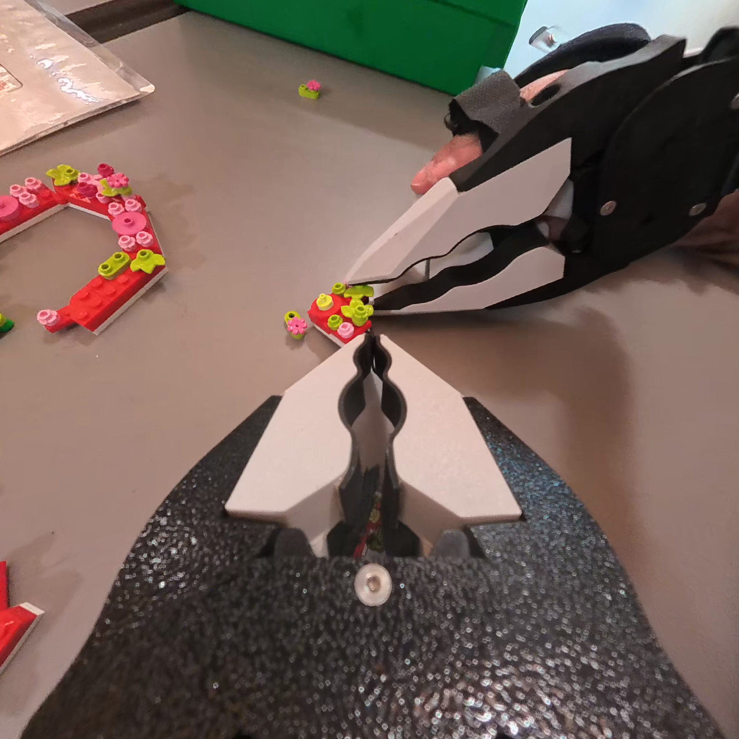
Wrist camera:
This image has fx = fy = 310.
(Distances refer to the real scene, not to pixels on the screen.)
The distance from point x=514, y=61 to point x=37, y=51 is 38.9 centimetres.
The distance from point x=20, y=353 to point x=254, y=500 is 16.2 centimetres.
The distance from point x=332, y=457 to point x=278, y=390 is 8.6 centimetres.
